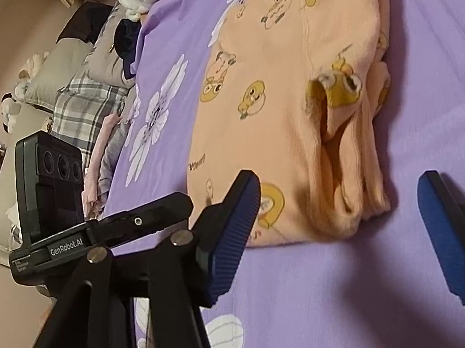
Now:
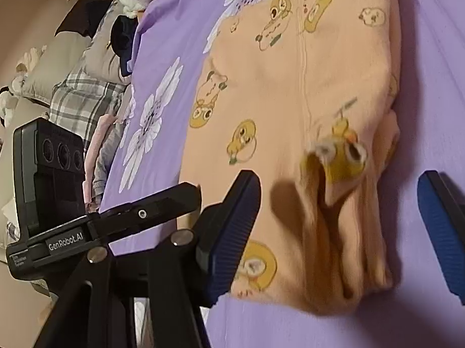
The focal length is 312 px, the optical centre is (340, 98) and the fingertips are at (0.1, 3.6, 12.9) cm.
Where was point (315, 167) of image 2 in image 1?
[318, 97]
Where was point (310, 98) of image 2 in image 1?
[312, 54]
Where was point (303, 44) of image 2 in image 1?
[305, 16]
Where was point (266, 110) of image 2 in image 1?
[274, 71]
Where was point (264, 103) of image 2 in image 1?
[271, 66]
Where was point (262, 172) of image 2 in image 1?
[271, 118]
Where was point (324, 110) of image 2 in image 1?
[325, 59]
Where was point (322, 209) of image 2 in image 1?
[325, 141]
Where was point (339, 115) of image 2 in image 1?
[337, 57]
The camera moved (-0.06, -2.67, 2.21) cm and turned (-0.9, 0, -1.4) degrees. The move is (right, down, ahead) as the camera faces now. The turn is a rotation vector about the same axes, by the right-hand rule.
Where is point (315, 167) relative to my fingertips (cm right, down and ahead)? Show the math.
Match in image 1: (318, 97)
Lens distortion: small
Corrected for the turn = (318, 97) rotated by (0.9, 0, 1.4) degrees = (318, 92)
Disparity in y = 92 - 167 = -75 px
Pixels from centre = 92 - 98 = -6 px
Depth = (focal length * move down - pixels from centre * move ahead) / disparity = (312 * (-2.67) - (-6) * 2.21) / (-75) = (-833.04 - (-13.26)) / (-75) = -819.78 / (-75) = 10.9 cm
Right of the camera = (x - centre x) * depth / focal length = (315 - 340) * 10.9 / 312 = -0.9 cm
Down from the camera = (y - centre y) * depth / focal length = (167 - 98) * 10.9 / 312 = 2.4 cm
Offset = (right, down, depth) - fingertips = (-0.9, 2.4, 10.9) - (0.1, 3.6, 12.9) = (-1.0, -1.2, -2.0) cm
Between the fingers? maybe
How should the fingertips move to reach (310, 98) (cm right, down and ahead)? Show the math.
Match in image 1: (312, 54)
Lens distortion: small
Corrected for the turn = (312, 54) rotated by (0.9, 0, 1.4) degrees = (313, 48)
Disparity in y = 48 - 98 = -50 px
Pixels from centre = 48 - 98 = -50 px
Depth = (focal length * move down - pixels from centre * move ahead) / disparity = (312 * (-2.67) - (-50) * 2.21) / (-50) = (-833.04 - (-110.5)) / (-50) = -722.54 / (-50) = 14.5 cm
Right of the camera = (x - centre x) * depth / focal length = (310 - 340) * 14.5 / 312 = -1.4 cm
Down from the camera = (y - centre y) * depth / focal length = (98 - 98) * 14.5 / 312 = 0.0 cm
Offset = (right, down, depth) - fingertips = (-1.4, 0.0, 14.5) - (0.1, 3.6, 12.9) = (-1.5, -3.6, 1.6) cm
Between the fingers? no
